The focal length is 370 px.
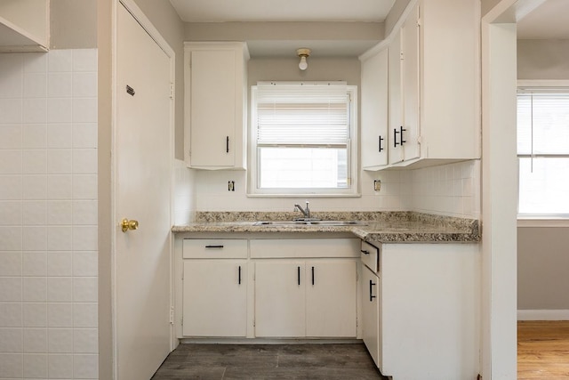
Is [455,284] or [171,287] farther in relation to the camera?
[171,287]

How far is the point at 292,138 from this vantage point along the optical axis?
3.42 meters

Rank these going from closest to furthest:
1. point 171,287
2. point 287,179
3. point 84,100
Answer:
point 84,100
point 171,287
point 287,179

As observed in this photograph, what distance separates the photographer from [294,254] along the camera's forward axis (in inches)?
107

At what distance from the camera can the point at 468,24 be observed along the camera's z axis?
7.06ft

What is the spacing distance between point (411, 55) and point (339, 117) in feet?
3.72

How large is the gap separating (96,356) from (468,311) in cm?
193

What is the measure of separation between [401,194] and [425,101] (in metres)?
1.34

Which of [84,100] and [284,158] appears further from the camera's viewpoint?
[284,158]

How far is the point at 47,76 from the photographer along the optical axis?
1.65 meters

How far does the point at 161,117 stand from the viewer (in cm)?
249

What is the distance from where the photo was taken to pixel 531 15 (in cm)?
283

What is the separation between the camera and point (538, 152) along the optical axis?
3285 mm

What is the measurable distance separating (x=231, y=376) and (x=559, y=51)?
3.69m

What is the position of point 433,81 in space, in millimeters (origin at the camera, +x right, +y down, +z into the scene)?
(860, -627, 2166)

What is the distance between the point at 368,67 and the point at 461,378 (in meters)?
2.39

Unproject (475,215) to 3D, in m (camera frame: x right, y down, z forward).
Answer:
(1.09, 0.15, 2.14)

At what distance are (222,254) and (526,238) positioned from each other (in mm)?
2619

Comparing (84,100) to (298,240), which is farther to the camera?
(298,240)

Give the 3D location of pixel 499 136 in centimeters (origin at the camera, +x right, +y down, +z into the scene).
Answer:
(116, -29, 203)

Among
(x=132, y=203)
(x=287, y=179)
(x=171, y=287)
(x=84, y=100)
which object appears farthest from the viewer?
(x=287, y=179)

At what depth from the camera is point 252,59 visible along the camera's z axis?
3.40m

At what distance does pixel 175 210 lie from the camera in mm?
2729
